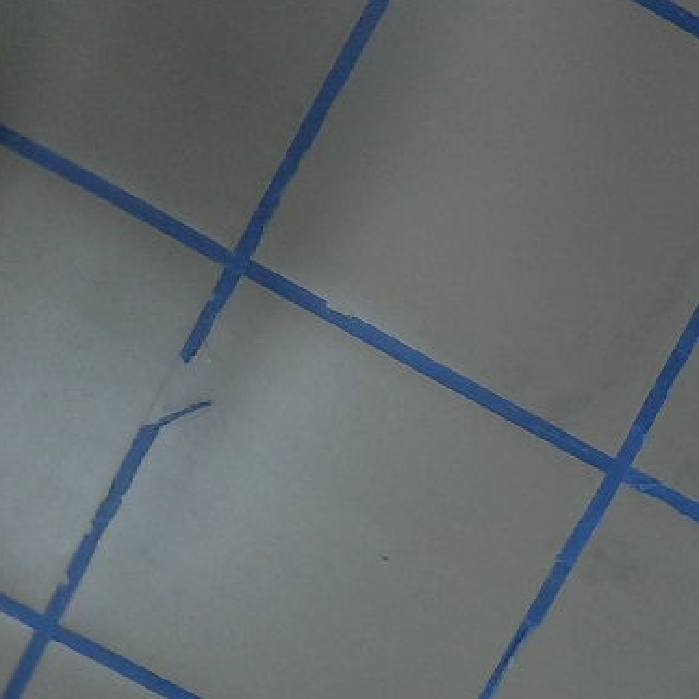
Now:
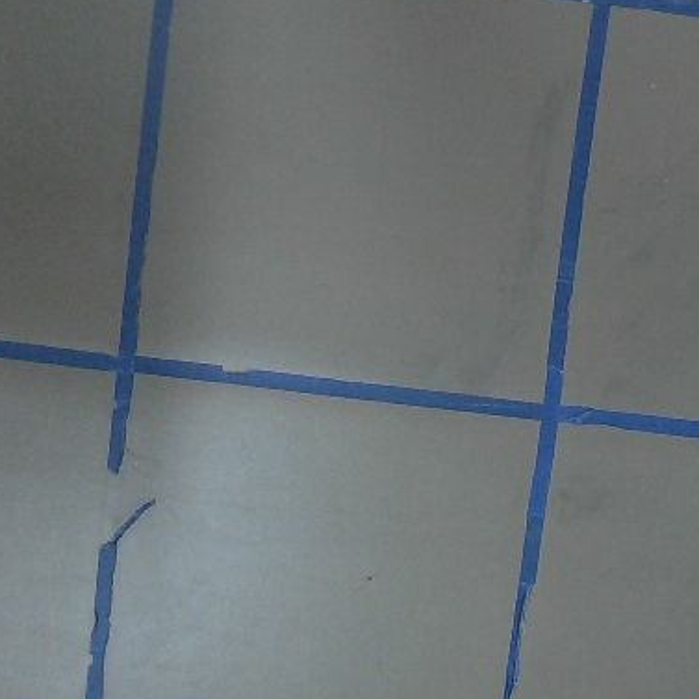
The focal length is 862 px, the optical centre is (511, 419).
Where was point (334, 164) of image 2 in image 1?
[510, 155]
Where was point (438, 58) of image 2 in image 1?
[648, 96]
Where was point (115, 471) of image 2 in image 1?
[186, 360]
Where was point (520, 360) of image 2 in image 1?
[609, 409]
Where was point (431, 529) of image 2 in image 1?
[460, 534]
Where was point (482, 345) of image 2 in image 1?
[580, 381]
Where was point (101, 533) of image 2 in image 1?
[148, 413]
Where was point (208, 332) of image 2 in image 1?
[327, 265]
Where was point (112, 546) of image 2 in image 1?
[153, 429]
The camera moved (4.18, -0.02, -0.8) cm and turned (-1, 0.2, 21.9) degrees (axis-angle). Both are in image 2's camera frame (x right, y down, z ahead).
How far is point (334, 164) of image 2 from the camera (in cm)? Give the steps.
In image 1: (510, 155)
Lens distortion: small
Corrected for the turn = (510, 155) rotated by (1, -0.2, -21.9) degrees = (405, 159)
Parallax in x = 405 − 334 = 71 px
Pixels from centre = 405 − 511 = -106 px
Depth = (focal length × move right − pixels from centre × move ahead) ÷ parallax = (862 × 4.18 − (-106) × (-0.8)) ÷ 71 = (3603.16 − 84.8) ÷ 71 = 3518.36 ÷ 71 = 49.6 cm
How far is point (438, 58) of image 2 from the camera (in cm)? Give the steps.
In image 1: (648, 96)
Lens distortion: small
Corrected for the turn = (648, 96) rotated by (1, -0.2, -21.9) degrees = (512, 52)
Parallax in x = 512 − 438 = 74 px
Pixels from centre = 512 − 511 = 1 px
Depth = (focal length × move right − pixels from centre × move ahead) ÷ parallax = (862 × 4.18 − 1 × (-0.8)) ÷ 74 = (3603.16 − (-0.8)) ÷ 74 = 3603.96 ÷ 74 = 48.7 cm
